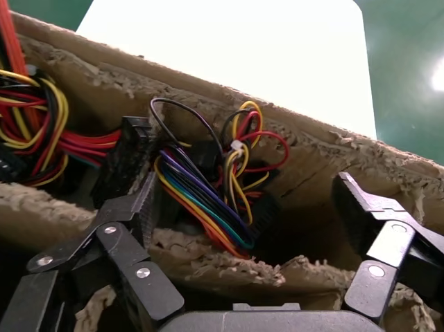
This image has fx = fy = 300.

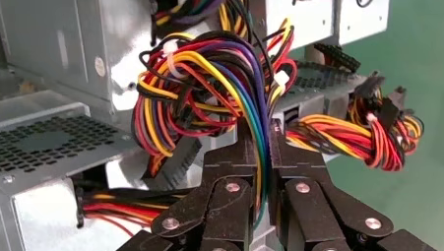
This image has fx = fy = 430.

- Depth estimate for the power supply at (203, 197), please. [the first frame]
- 6.4 in
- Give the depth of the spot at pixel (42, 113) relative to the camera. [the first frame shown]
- 6.5 in
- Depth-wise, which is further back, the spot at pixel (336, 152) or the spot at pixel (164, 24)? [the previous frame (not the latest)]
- the spot at pixel (164, 24)
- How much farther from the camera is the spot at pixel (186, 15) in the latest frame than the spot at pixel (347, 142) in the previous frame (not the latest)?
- 1.5 in
